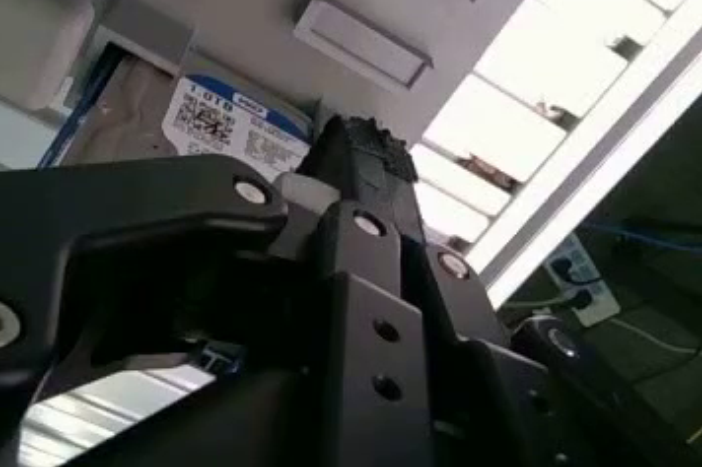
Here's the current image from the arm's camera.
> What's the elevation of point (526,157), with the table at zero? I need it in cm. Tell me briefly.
Its height is 0.0 cm.
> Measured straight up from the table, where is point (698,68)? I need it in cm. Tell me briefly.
Its height is 0.0 cm.
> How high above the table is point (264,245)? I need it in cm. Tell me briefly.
It's 22.9 cm up.
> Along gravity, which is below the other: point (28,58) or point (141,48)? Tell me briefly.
It's point (141,48).
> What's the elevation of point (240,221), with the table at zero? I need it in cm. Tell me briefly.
Its height is 23.1 cm.
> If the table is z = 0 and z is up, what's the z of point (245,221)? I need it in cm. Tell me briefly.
It's 23.1 cm up.
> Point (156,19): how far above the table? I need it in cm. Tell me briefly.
It's 1.7 cm up.
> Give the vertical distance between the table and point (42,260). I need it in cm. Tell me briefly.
Its height is 25.5 cm.
